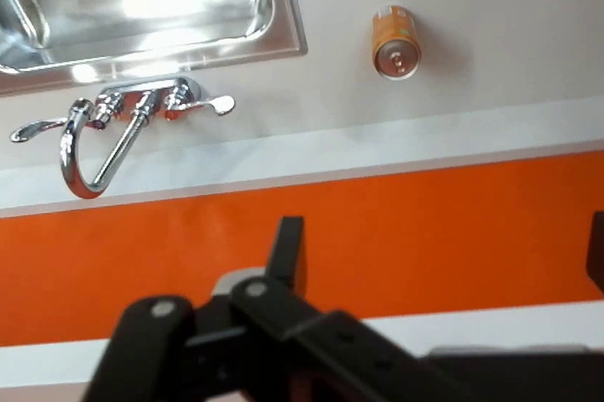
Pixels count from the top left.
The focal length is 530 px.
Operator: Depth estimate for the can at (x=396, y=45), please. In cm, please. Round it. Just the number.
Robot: 62
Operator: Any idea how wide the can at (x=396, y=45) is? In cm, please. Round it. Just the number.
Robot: 6
